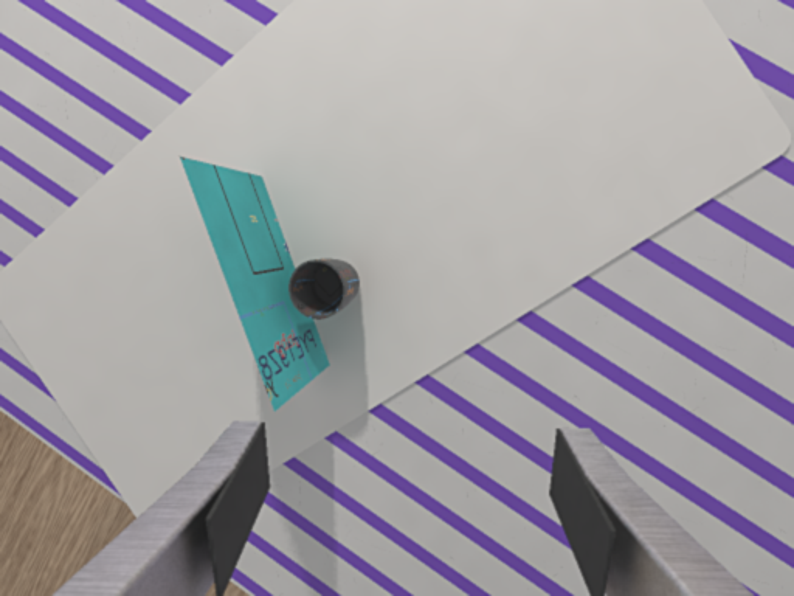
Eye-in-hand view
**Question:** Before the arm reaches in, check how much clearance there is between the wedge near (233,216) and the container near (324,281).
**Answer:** 0.8 centimeters

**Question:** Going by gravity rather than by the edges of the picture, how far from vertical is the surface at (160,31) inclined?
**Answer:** 90°

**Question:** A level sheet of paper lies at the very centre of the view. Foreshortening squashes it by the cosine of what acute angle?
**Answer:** 14°

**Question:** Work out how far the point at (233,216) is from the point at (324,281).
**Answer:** 8.3 centimeters

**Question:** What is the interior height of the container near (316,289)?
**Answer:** 3.8 centimeters

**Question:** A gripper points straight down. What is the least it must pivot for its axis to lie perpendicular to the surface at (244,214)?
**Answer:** 90°

